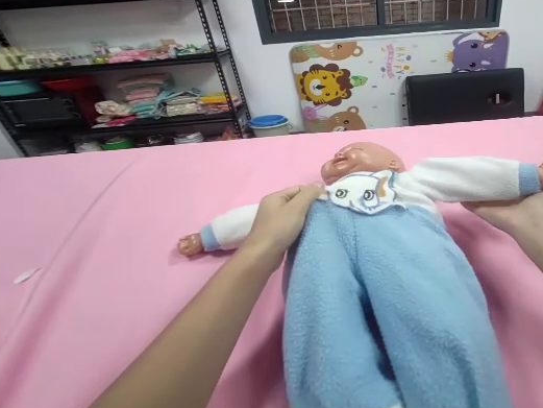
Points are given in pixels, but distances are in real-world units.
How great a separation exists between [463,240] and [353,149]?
0.706 feet

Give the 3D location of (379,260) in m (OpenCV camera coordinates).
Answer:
(0.097, 0.065, 0.309)

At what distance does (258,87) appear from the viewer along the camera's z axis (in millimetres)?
2245

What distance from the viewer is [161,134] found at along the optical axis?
2546 mm

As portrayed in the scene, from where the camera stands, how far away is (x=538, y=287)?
13.04 inches

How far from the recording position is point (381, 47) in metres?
1.882

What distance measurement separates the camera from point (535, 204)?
0.298 m

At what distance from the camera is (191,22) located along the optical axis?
201.5cm

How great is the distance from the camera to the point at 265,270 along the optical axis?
1.062 feet

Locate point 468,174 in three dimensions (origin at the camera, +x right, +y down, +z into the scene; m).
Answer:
(0.221, -0.039, 0.342)

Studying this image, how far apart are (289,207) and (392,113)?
85.28 inches

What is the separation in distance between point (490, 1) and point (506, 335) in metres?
2.685

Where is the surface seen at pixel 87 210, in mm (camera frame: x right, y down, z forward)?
(-302, 2, 672)

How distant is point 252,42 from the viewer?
1.993 m

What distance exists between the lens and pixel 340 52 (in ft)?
6.243
